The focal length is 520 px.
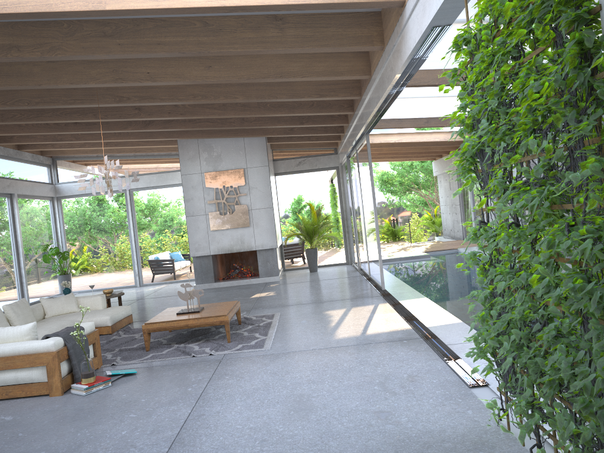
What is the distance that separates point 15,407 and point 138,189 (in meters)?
10.1

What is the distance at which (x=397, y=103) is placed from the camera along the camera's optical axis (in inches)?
432

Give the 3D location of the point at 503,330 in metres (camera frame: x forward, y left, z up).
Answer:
(2.89, -1.11, -0.58)

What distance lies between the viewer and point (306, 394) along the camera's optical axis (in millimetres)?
4194

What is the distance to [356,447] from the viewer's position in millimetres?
3160

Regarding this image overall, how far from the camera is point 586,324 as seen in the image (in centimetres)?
200

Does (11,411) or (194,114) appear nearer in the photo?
(11,411)

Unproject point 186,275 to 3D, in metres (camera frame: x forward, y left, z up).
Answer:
(14.31, 3.17, -1.33)

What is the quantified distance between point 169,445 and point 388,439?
1453 mm

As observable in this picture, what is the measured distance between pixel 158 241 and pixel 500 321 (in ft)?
41.5

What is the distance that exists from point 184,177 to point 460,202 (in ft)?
33.2

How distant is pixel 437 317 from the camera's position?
650 cm

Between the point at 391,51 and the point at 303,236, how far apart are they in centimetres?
864

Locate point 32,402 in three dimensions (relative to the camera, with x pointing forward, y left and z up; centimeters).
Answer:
(477, 246, -161)

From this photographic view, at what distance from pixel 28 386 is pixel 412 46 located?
466 centimetres

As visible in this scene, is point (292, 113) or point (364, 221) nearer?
point (292, 113)

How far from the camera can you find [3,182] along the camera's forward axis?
1180cm

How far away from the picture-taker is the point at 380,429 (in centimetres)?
339

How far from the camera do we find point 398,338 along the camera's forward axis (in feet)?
18.6

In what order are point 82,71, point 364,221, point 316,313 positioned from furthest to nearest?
point 364,221 > point 316,313 > point 82,71

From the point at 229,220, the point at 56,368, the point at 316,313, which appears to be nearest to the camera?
the point at 56,368

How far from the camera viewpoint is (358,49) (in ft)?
18.6

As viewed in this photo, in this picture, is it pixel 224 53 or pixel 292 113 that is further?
pixel 292 113
